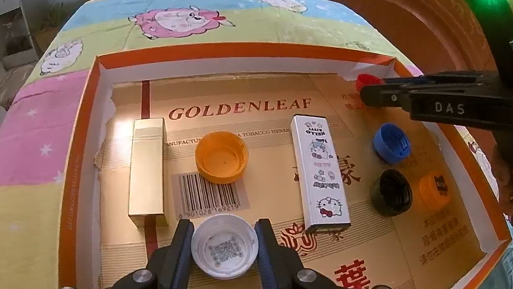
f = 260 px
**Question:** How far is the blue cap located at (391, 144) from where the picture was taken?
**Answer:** 16.6 cm

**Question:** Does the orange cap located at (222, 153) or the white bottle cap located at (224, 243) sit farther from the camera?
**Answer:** the orange cap

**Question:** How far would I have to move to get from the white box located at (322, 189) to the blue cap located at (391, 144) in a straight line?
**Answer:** 8.5 cm

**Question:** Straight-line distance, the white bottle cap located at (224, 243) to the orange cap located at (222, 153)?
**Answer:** 5.3 cm

